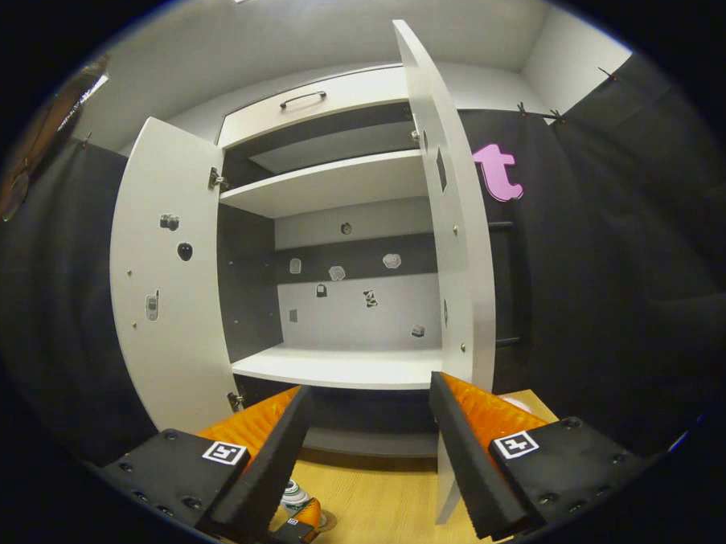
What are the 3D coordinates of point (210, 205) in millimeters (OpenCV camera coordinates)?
(-352, -174, 498)

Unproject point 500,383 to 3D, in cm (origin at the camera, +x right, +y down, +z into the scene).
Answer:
(52.3, 48.3, 79.2)

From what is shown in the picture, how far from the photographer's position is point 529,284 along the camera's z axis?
784 mm

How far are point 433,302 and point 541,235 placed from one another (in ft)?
1.72

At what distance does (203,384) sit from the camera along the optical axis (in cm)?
42.2

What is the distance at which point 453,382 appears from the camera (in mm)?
124

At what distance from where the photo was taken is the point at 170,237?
1.261 feet

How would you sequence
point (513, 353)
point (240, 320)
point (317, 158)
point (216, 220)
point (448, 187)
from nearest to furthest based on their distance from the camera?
point (448, 187) < point (216, 220) < point (240, 320) < point (317, 158) < point (513, 353)

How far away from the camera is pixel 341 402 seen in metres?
0.67

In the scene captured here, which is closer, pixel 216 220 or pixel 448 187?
pixel 448 187

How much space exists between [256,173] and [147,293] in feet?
1.71

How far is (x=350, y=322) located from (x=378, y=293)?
0.436 feet

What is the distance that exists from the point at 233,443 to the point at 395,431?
0.57 m

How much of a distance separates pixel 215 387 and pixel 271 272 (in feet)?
1.42

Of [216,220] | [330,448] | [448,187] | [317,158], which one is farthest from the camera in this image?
[317,158]

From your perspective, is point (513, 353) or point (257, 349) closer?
point (257, 349)

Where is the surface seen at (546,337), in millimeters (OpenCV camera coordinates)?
(682, 275, 751)

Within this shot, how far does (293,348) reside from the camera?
722 millimetres

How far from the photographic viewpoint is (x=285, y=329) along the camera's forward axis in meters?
0.80

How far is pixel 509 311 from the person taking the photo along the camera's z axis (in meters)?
0.80

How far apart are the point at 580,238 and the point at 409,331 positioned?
77.4 centimetres

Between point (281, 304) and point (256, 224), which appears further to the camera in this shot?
point (281, 304)

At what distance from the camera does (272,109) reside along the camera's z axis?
492mm
